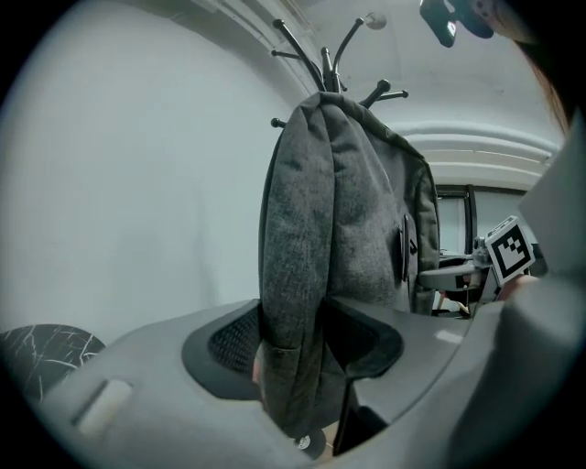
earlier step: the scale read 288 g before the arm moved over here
What depth does the camera see the backpack @ (339, 212) at? 11 cm
How far away from the viewer does the surface at (193, 146) sit? 56 cm
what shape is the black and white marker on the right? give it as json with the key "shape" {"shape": "square"}
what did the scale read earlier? the scale read 288 g.
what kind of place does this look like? indoors, by a plain pale wall
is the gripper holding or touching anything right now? it looks like a grey backpack is between the gripper's jaws.
Taking depth into account, what's the distance between the surface at (383, 202) and the backpack @ (339, 212)? 6 cm
